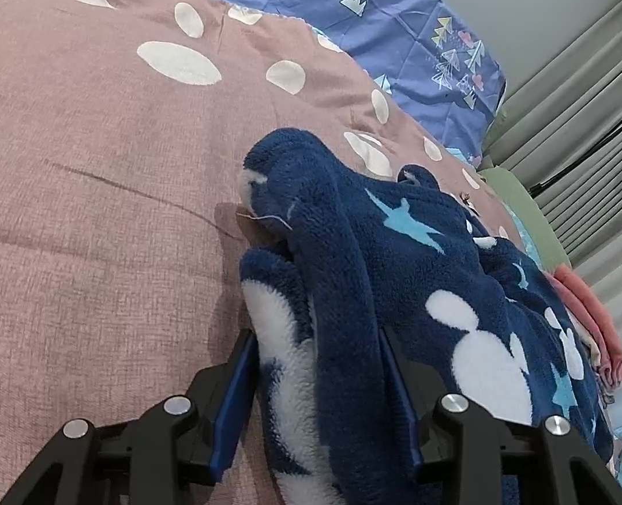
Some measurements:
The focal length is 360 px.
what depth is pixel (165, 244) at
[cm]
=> around 12.5cm
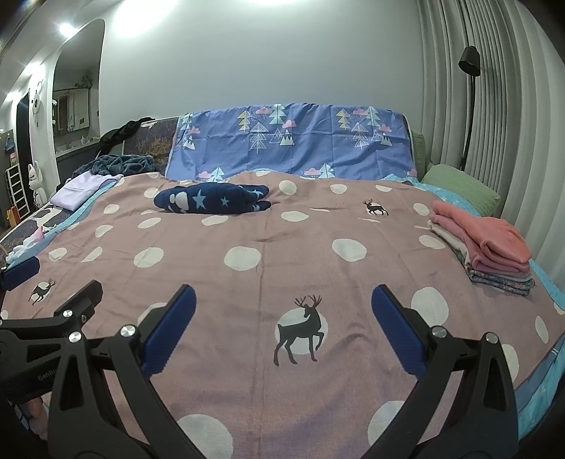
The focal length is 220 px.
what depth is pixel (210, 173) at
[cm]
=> around 114.9cm
